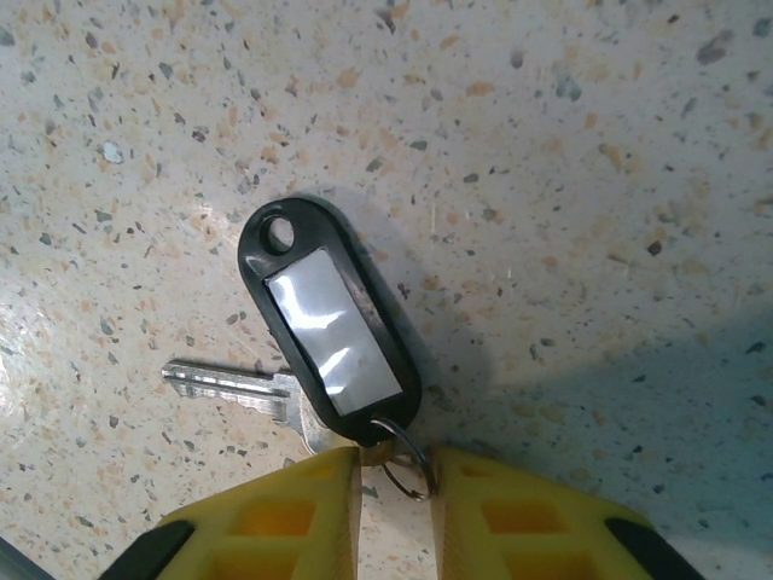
Going by the hand-eye camera, the hand must shift toward the dark-rimmed key tag seen at column 327, row 324 up.
The approach depth from the fingertips to the dark-rimmed key tag seen at column 327, row 324 is about 0.7 cm.
From the hand's current position, the dark-rimmed key tag seen at column 327, row 324 is to the left.
